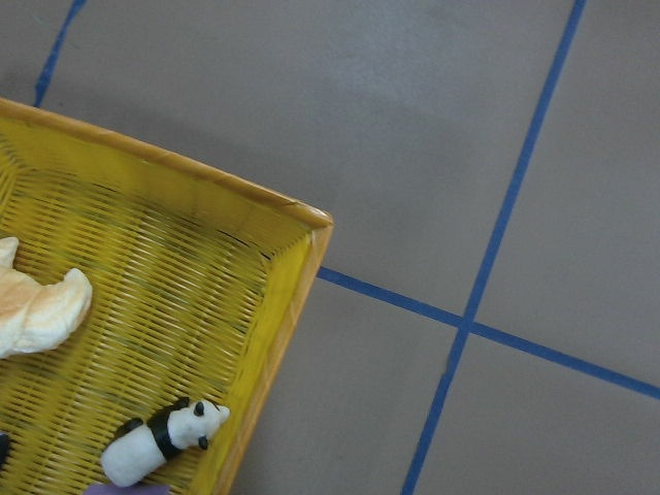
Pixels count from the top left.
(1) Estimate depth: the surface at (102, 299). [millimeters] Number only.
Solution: 373
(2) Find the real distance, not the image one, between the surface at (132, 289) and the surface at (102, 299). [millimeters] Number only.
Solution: 24
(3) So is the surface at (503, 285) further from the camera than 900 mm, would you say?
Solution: No
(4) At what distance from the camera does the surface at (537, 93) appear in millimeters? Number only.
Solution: 417
